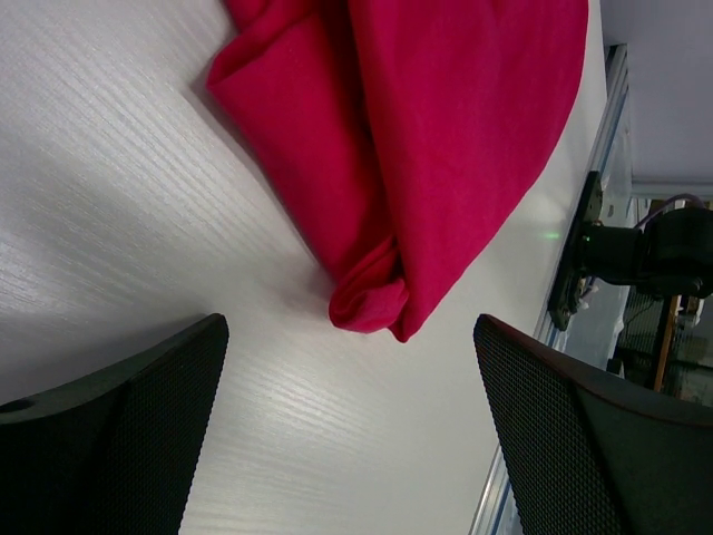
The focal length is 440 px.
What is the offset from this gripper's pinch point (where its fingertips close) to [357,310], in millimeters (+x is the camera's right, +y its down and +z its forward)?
(3, -3, 15)

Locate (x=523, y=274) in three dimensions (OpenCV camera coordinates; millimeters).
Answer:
(151, 4, 398)

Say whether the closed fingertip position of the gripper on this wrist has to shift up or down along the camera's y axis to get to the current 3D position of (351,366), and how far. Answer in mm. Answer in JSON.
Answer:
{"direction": "down", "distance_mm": 29}

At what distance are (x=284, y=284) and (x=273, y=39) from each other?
0.09 meters

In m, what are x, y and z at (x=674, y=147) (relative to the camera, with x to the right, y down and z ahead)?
(0.522, -0.201, 0.712)

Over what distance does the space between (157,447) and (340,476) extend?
0.474 feet

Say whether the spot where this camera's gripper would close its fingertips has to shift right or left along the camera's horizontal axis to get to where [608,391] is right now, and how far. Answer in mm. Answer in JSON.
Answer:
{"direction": "right", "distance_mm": 50}

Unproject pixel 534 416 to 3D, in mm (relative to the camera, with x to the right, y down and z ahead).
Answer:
(41, 34, 100)

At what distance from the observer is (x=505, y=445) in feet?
0.39

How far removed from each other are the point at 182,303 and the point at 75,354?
32 mm

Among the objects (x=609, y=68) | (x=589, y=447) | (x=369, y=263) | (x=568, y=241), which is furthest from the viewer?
(x=609, y=68)

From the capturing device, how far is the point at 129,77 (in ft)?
0.38

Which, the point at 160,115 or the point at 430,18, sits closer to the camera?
the point at 160,115

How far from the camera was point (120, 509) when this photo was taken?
0.08m

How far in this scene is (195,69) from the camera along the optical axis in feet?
0.43

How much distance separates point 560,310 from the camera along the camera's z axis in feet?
1.61

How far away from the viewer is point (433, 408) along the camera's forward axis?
0.29m

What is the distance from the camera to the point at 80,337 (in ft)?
0.38

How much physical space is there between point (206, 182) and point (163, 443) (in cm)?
7.9

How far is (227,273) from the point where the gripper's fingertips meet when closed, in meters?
0.04

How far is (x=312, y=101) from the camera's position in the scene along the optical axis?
151 mm

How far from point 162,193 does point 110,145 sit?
1.9 centimetres

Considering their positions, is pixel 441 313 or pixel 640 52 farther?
pixel 640 52

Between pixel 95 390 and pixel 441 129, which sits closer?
pixel 95 390

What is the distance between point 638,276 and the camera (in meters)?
0.46

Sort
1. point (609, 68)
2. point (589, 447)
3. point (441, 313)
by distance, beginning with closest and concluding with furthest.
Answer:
point (589, 447) < point (441, 313) < point (609, 68)

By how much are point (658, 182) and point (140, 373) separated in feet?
3.06
